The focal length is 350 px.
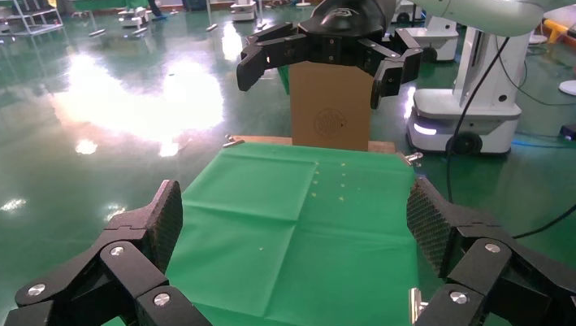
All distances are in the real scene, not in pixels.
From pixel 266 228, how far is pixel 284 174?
22.1 cm

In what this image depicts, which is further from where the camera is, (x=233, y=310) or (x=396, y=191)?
(x=396, y=191)

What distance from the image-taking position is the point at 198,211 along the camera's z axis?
0.836 m

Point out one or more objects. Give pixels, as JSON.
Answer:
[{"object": "cardboard box", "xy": [329, 105]}]

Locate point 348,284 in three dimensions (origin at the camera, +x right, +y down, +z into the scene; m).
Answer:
(0.115, 0.236, 0.683)

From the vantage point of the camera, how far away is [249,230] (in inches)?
31.27

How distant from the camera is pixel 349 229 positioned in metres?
0.813

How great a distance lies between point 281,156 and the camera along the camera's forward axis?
3.497 feet

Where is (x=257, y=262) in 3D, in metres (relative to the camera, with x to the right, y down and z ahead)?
(-0.065, 0.204, 0.719)

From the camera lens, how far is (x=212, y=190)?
2.978ft

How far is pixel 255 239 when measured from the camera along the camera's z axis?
0.772 metres

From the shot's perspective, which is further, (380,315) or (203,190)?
(203,190)

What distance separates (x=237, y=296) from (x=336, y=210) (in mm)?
332

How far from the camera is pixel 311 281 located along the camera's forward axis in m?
0.685

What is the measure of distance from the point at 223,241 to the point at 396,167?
1.815 feet

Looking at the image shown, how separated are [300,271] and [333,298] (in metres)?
0.087

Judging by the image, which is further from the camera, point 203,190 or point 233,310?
point 203,190

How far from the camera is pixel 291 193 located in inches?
36.12
